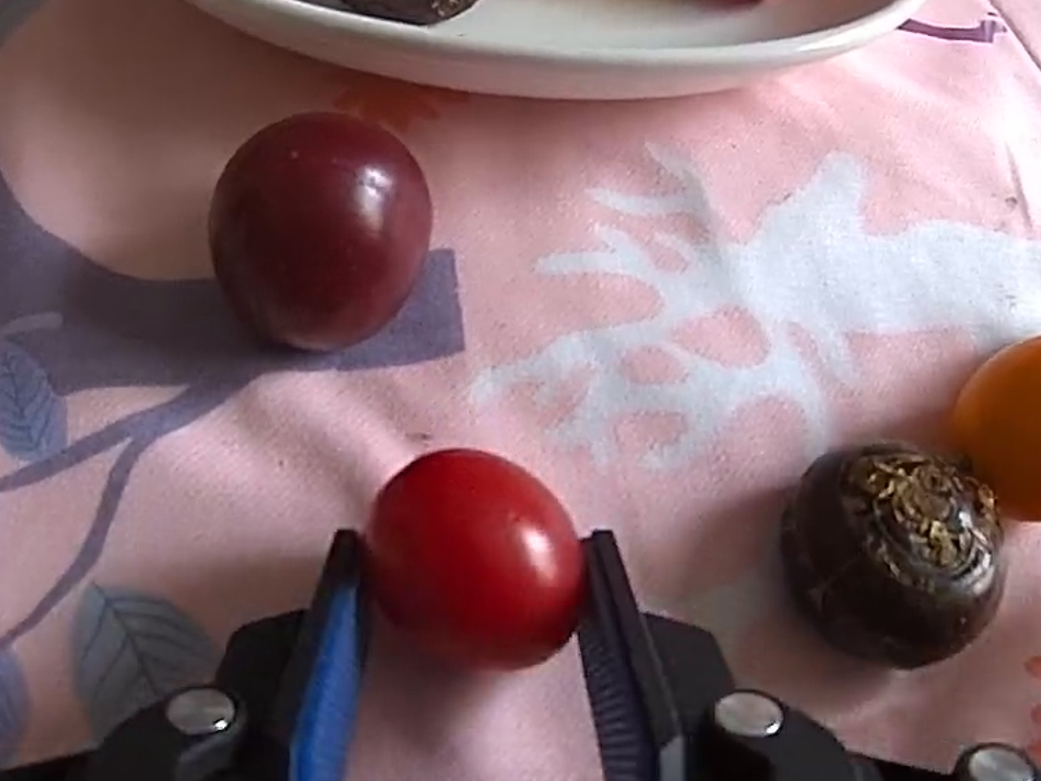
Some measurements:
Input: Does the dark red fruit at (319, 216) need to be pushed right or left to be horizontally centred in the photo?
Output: right
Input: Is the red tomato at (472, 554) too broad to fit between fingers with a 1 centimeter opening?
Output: yes
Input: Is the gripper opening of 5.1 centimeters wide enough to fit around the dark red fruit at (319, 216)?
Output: yes
